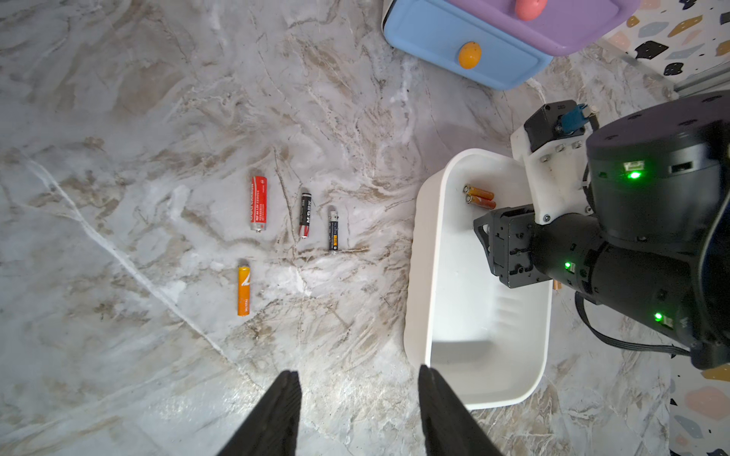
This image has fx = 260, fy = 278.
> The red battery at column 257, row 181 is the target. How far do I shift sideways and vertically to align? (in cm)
Left: 9.7cm, then up: 2.4cm
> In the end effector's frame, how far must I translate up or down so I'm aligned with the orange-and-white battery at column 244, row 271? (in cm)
Down: 4.6cm
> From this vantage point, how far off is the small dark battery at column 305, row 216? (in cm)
Roughly 25.8cm
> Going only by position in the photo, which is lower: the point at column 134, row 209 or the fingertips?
The fingertips
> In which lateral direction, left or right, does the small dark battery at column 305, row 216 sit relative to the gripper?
Left
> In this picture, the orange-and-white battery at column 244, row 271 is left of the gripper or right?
Left
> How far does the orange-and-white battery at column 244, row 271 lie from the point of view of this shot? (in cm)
Roughly 23.8cm
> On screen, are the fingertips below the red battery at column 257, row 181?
Yes
